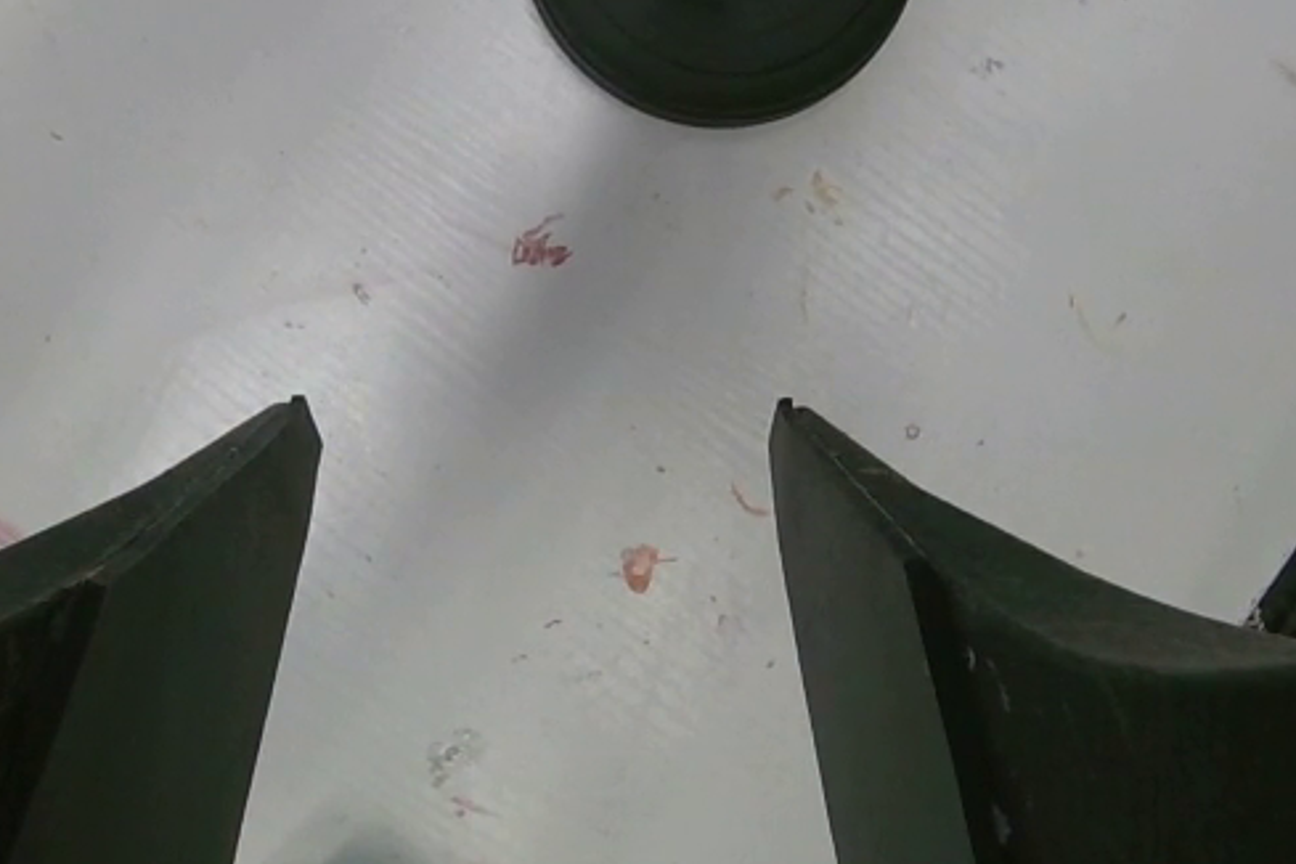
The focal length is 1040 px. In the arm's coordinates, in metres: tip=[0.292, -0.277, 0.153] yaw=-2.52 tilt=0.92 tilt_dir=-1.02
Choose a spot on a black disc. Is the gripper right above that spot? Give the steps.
Black disc: at (695, 51)
Spot straight below the gripper: (516, 392)
Error right in the picture ≈ 0.049 m
Error up in the picture ≈ 0.092 m
Picture right, in the arm's axes = (cos(yaw), sin(yaw)) = (cos(-2.52), sin(-2.52)) = (-0.813, -0.582)
Picture up, in the arm's axes = (-sin(yaw), cos(yaw)) = (0.582, -0.813)
Move = error right · picture right + error up · picture up = 0.049 · (-0.813, -0.582) + 0.092 · (0.582, -0.813) = (0.014, -0.103) m
Target = tip + move = (0.292, -0.277) + (0.014, -0.103) = (0.306, -0.380) m
Distance to move = √(0.014² + (-0.103)²) = 0.104 m
Lined up (within 0.02 m)? 0.104 ≥ 0.02, so no
